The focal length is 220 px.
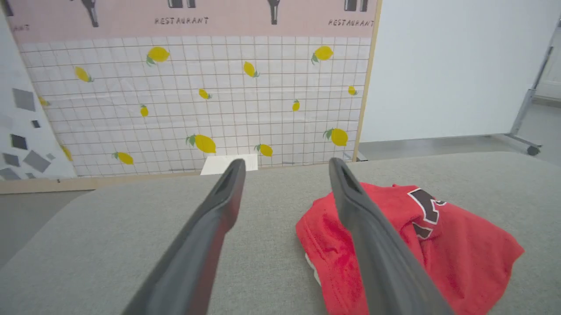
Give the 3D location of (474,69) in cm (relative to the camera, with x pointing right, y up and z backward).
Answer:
(104.3, 43.4, -110.4)

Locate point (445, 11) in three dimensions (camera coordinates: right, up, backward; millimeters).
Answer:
(769, 650, -954)

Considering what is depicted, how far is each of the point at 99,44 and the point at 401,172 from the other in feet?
3.173

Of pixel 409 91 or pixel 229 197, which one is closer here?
pixel 229 197

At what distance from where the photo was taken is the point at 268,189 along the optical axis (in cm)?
37.5

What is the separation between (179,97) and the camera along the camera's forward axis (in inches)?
31.41

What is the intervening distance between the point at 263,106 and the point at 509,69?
1.421m

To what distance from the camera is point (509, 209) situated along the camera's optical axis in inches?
12.58

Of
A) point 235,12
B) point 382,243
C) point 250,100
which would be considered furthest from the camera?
point 250,100

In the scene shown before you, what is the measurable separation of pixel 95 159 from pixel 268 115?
0.744 metres

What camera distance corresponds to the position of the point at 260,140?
0.925m

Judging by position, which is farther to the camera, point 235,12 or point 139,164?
point 139,164

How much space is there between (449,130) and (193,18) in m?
1.461

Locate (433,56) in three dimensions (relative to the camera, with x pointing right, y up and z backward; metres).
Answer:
(0.769, 0.470, -1.044)

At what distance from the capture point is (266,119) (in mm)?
883

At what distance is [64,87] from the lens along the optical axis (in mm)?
721

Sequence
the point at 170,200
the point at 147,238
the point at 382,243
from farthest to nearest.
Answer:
the point at 170,200 → the point at 147,238 → the point at 382,243

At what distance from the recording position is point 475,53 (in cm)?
106.6

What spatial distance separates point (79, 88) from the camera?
2.396ft

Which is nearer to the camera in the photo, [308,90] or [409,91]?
[308,90]

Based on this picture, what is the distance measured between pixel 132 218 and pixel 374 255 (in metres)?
0.363

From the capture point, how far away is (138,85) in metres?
0.756

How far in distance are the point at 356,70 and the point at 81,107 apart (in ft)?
3.458
